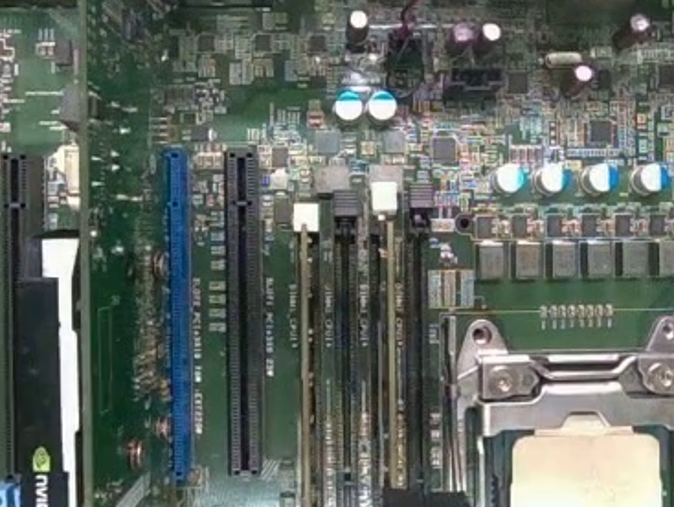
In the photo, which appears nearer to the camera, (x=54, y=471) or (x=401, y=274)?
(x=54, y=471)

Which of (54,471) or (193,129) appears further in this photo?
(193,129)

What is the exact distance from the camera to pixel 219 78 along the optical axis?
0.210 m

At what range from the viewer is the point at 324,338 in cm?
20.8

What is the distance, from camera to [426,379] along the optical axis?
0.685 feet

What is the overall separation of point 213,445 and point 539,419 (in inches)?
3.65

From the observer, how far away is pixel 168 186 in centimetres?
19.8

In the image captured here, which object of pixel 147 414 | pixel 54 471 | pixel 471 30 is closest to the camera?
pixel 54 471

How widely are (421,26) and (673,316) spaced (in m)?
0.112

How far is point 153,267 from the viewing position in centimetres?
18.2

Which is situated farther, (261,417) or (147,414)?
(261,417)

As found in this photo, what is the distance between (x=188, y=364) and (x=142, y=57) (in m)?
0.086

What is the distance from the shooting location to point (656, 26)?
0.684 feet

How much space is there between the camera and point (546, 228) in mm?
209

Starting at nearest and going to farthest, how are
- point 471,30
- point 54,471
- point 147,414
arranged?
point 54,471 → point 147,414 → point 471,30

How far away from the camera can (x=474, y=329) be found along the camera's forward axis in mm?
209

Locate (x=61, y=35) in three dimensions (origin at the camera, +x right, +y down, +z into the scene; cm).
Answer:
(-7.8, -6.2, 21.0)

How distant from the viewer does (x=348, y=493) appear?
208 millimetres

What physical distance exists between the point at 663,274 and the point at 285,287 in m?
0.108

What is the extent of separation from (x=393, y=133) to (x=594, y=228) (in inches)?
2.54

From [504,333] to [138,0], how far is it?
0.131 meters

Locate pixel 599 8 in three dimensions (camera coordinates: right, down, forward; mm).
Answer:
(71, -66, 191)

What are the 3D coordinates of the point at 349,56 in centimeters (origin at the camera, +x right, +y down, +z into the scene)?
(0.4, -5.7, 20.9)
